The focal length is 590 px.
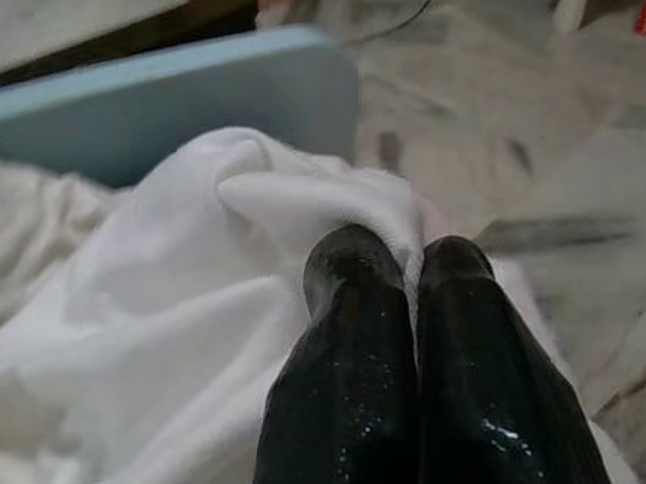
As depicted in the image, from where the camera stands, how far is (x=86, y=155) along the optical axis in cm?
33.1

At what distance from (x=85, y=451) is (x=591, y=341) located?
0.93m

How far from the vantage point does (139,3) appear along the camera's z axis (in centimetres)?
84.0

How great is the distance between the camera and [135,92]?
0.33 metres

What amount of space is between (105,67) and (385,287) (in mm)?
298

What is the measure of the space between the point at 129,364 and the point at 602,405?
2.897ft

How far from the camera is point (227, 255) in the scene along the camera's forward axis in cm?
13.2

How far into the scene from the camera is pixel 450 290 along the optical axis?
75 millimetres

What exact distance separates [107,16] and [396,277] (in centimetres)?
85.5

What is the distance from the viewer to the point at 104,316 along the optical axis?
0.19 m

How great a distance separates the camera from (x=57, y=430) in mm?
164

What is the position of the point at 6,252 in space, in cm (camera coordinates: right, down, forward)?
(-13.1, 0.5, 25.5)

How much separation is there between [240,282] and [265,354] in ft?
0.06

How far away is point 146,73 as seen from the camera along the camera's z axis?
1.079 feet

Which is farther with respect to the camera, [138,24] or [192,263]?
[138,24]

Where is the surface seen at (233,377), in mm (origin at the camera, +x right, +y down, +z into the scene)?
(-17, 26, 113)

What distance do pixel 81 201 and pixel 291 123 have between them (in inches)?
5.72

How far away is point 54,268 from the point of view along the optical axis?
0.860 ft

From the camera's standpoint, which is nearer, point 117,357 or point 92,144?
point 117,357

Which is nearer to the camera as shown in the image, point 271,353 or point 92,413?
point 271,353

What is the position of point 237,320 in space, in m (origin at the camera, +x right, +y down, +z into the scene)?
(-0.017, 0.016, 0.121)

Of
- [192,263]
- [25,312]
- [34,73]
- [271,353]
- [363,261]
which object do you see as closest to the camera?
[363,261]

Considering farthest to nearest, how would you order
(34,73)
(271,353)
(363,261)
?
(34,73) > (271,353) > (363,261)
